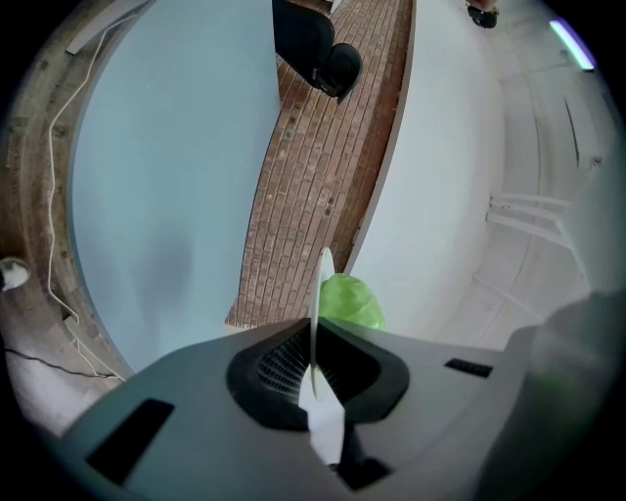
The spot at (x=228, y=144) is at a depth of 32.1 cm.
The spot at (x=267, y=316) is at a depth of 101.9 cm.
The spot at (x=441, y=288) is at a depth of 104.7 cm.
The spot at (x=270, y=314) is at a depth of 101.7 cm.
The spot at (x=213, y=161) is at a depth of 28.9 cm.
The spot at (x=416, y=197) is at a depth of 74.4 cm.
